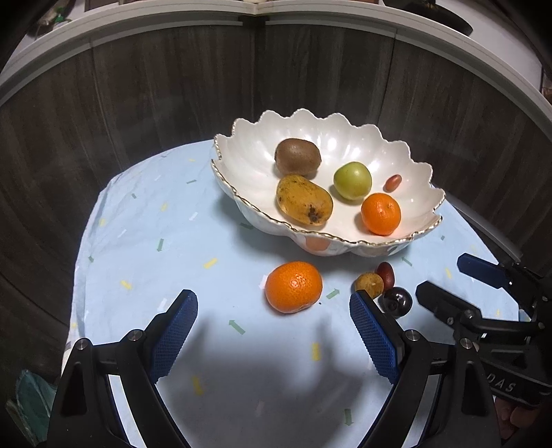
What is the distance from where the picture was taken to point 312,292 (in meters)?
0.150

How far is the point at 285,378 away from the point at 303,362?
1.9 cm

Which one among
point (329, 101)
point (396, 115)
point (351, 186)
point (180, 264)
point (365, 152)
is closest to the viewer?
point (180, 264)

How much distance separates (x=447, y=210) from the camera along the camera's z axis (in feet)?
0.853

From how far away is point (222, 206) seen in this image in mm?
248

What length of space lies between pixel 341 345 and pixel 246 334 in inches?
3.04

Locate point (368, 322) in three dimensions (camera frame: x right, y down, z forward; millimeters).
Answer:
(44, 41, 85)

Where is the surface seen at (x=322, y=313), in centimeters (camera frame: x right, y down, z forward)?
(4.2, 6.8, 16.9)

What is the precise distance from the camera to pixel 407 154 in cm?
25.5

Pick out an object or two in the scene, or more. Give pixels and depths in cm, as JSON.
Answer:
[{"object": "loose orange", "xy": [293, 287], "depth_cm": 14.6}, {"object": "scalloped white bowl", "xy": [242, 145], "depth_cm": 26.4}, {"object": "blue cloth", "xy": [145, 241], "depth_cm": 20.5}]

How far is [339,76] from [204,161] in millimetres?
377

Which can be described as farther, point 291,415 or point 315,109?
point 315,109

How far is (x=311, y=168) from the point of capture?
0.259 metres

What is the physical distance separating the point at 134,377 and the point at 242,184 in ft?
0.723

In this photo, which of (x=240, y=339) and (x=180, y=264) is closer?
(x=240, y=339)

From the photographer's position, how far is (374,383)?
0.124 meters

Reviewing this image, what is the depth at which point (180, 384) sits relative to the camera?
0.120m

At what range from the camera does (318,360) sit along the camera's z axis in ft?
0.465
